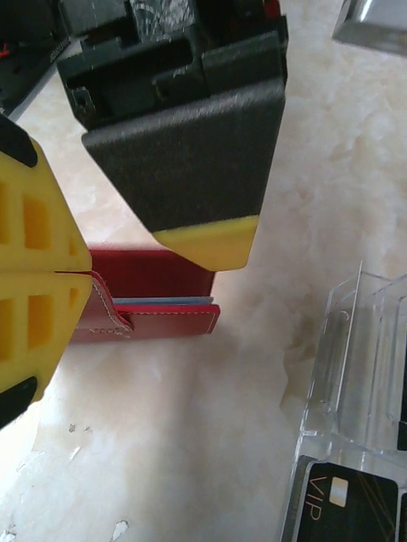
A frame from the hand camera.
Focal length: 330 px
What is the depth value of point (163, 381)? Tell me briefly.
Close to 19.9 cm.
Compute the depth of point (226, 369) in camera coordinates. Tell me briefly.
20.5 cm.
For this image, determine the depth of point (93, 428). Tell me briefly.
That's 18.4 cm.
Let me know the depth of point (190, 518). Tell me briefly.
Looks like 16.8 cm.
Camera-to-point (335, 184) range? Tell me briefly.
About 28.3 cm from the camera.
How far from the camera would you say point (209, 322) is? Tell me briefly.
18.4 cm, roughly.
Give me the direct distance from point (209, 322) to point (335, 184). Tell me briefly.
That's roughly 18.0 cm.
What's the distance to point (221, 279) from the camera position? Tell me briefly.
That's 23.3 cm.
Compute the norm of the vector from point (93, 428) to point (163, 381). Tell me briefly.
Just about 4.6 cm.
